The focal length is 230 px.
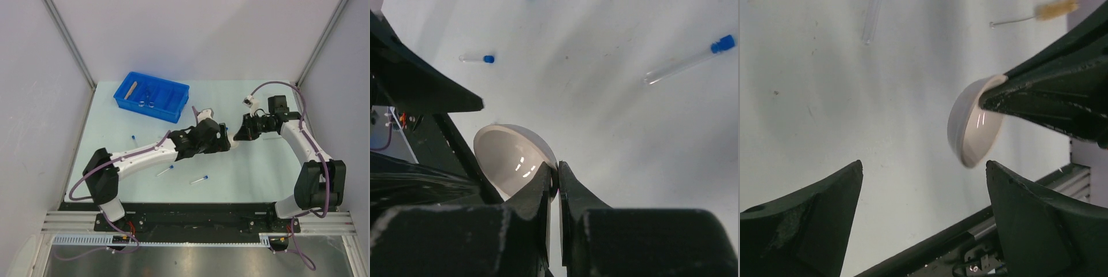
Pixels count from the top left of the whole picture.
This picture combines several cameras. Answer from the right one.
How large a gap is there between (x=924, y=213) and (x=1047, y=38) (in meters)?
0.396

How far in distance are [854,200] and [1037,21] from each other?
449 millimetres

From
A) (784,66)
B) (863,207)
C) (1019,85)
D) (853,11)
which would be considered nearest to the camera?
(1019,85)

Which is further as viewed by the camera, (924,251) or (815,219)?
(924,251)

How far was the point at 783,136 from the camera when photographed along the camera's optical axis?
240 mm

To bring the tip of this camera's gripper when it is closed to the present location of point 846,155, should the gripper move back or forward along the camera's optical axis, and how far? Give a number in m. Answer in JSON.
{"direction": "forward", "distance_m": 0.126}

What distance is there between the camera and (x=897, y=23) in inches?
11.22

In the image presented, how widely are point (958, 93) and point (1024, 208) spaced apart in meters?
0.271

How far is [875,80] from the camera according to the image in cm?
28.1

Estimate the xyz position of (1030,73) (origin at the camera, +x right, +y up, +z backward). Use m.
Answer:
(0.069, 0.044, -0.147)

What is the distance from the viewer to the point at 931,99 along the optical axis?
0.322 m

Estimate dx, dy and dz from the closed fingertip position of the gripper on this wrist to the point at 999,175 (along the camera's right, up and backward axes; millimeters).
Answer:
(42, -1, 28)

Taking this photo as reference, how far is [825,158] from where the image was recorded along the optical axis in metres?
0.264

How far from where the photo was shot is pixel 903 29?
0.290 metres

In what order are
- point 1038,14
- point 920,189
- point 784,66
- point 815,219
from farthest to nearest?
point 1038,14
point 920,189
point 784,66
point 815,219

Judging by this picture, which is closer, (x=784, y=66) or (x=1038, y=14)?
(x=784, y=66)

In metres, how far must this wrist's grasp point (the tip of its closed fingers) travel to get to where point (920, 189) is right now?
0.192

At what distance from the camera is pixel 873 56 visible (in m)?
0.276

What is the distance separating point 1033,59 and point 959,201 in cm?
27.2

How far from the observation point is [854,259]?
29.7cm

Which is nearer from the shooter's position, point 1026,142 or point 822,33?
point 822,33

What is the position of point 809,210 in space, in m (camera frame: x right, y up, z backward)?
(-0.043, -0.026, -0.083)

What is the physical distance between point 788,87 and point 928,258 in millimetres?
315

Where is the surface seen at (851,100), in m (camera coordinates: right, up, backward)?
(-0.089, 0.048, -0.270)

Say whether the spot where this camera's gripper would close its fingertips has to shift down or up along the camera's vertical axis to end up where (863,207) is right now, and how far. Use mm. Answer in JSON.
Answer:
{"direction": "down", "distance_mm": 70}

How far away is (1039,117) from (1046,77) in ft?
0.107

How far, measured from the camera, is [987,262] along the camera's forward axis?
1.332 feet
